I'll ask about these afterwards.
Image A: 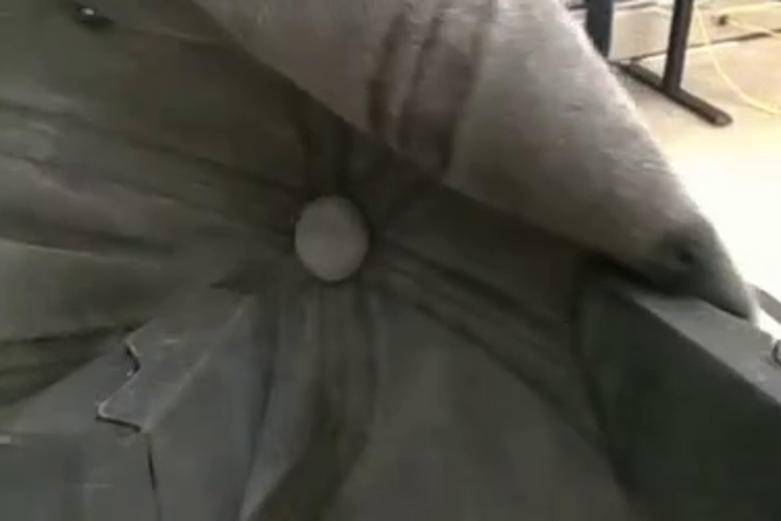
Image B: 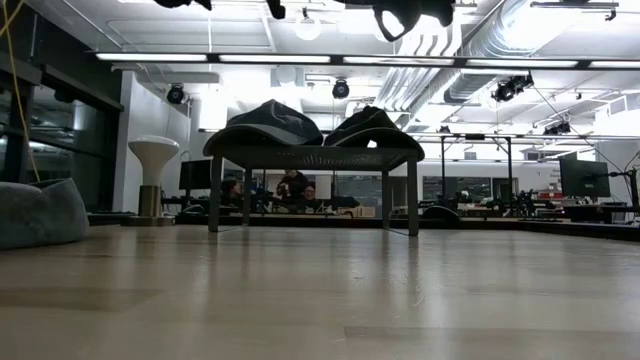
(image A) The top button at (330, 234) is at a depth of 11 centimetres.
